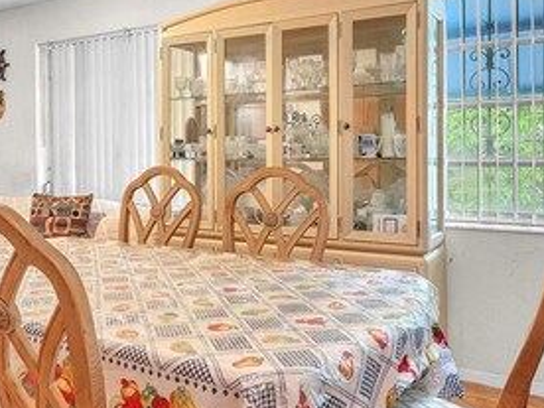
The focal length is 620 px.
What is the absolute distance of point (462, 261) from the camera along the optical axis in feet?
10.9

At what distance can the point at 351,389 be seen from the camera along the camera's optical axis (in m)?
1.26

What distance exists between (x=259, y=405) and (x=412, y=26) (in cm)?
228

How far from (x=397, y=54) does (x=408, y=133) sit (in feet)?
1.24

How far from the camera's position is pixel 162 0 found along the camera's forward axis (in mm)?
4032

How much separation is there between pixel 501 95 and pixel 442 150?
39 centimetres

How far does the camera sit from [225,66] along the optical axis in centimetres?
343

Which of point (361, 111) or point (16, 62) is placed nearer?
point (361, 111)

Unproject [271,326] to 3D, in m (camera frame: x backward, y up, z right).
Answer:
(-1.41, -0.27, -0.01)

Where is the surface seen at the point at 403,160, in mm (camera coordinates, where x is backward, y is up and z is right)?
(-3057, 212, 591)

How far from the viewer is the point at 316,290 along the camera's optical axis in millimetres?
1766

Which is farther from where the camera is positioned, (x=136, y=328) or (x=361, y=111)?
(x=361, y=111)

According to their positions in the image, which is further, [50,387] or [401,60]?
[401,60]

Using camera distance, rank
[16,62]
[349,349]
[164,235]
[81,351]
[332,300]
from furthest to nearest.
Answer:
[16,62], [164,235], [332,300], [349,349], [81,351]

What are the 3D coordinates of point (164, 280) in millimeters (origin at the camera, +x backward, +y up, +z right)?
(-1844, -226, -326)

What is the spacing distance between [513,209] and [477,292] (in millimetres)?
440

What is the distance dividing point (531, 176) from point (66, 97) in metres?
3.17

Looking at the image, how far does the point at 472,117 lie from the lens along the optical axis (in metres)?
3.30

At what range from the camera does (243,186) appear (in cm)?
241

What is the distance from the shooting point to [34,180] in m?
4.74

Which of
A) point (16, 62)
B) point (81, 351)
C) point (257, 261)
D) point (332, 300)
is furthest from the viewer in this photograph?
point (16, 62)

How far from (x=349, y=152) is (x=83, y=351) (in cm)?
235

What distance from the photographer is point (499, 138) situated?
326 cm
